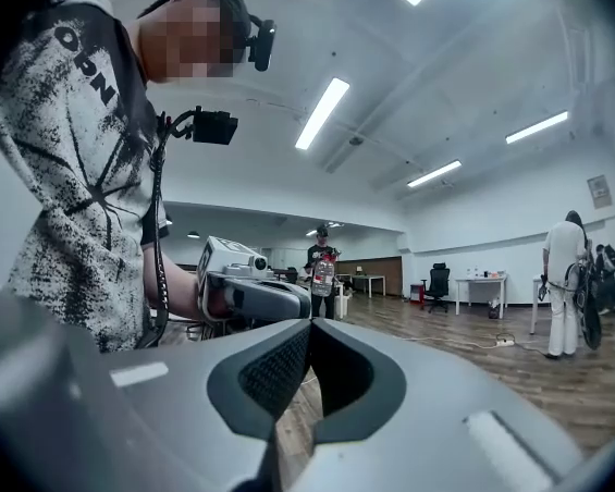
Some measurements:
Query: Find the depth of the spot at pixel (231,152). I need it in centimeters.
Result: ~303.1 centimeters
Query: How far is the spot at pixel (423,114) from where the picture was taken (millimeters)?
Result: ~1965 millimeters
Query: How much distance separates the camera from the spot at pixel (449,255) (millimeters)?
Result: ~3557 millimeters
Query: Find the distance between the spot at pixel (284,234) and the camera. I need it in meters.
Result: ~5.737 meters
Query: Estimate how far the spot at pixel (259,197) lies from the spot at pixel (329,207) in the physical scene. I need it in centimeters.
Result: ~164.3 centimeters
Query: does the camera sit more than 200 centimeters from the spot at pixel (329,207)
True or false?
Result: true
